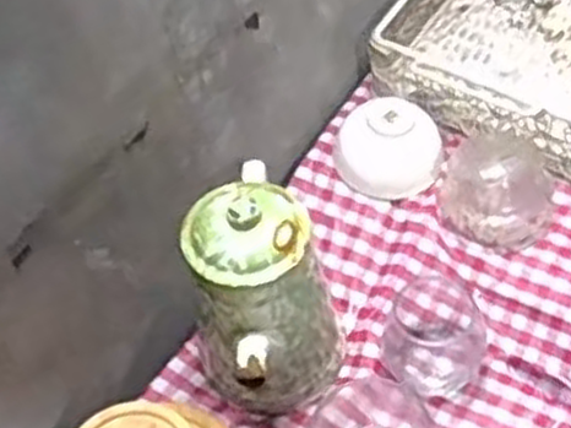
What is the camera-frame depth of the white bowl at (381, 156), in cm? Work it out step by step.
Opposite edges: (333, 151), (442, 150)
Real size parallel to the image plane ≈ 10.9 cm
Size in pixels = sqrt((442 - 333)^2 + (151 - 150)^2) = 109 px
Focal length ≈ 950 px
Distance from the camera = focal length * real size / size in pixels = 950 * 10.9 / 109 = 95.0 cm
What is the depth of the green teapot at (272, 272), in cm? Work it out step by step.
Opposite edges: (245, 163), (309, 404)
Real size parallel to the image plane ≈ 20.5 cm
Size in pixels = sqrt((309 - 245)^2 + (404 - 163)^2) = 249 px
Distance from the camera = focal length * real size / size in pixels = 950 * 20.5 / 249 = 78.2 cm
